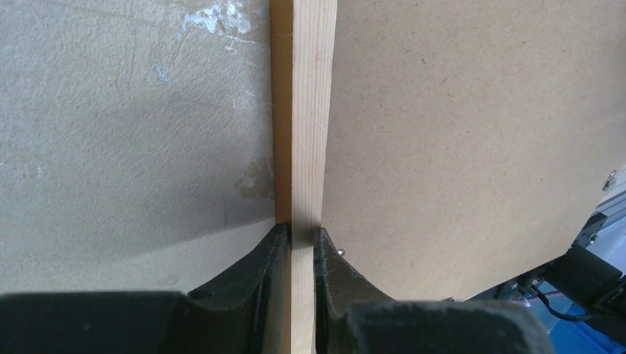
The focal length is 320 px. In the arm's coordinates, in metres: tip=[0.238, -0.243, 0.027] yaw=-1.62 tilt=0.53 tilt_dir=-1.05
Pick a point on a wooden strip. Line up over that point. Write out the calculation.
Wooden strip: at (305, 217)
Going straight down, the gripper lands at: (290, 215)
Error right in the image: about -0.001 m
Error up in the image: about 0.012 m
Image right, in the arm's axes = (cos(yaw), sin(yaw)) = (cos(-1.62), sin(-1.62)) = (-0.049, -0.999)
Image up, in the arm's axes = (-sin(yaw), cos(yaw)) = (0.999, -0.049)
Move = error right * image right + error up * image up = -0.001 * (-0.049, -0.999) + 0.012 * (0.999, -0.049) = (0.012, 0.000) m
Goal = tip + move = (0.238, -0.243) + (0.012, 0.000) = (0.250, -0.243) m
Distance to move = sqrt(0.012^2 + 0.000^2) = 0.012 m
Lined up before the move (within 0.02 m)? 0.012 < 0.02, so yes
